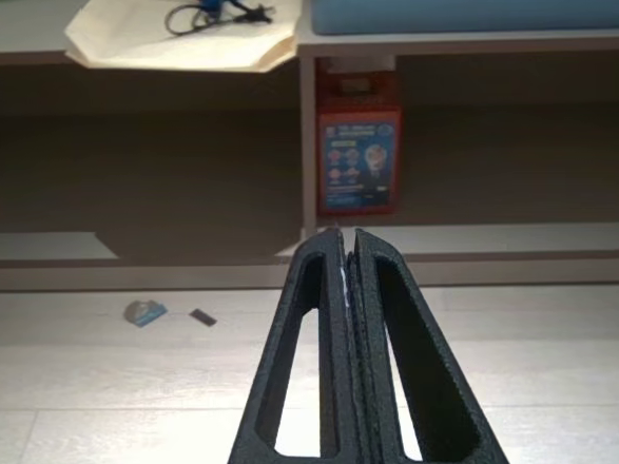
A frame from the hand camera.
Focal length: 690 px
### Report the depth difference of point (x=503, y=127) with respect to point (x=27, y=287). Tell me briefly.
269 millimeters farther.

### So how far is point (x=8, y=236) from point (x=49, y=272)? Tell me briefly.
roughly 108 millimeters

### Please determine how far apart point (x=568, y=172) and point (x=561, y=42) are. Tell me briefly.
Roughly 419 millimeters in a straight line.

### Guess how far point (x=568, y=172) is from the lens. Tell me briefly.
Looks like 1276 millimeters.

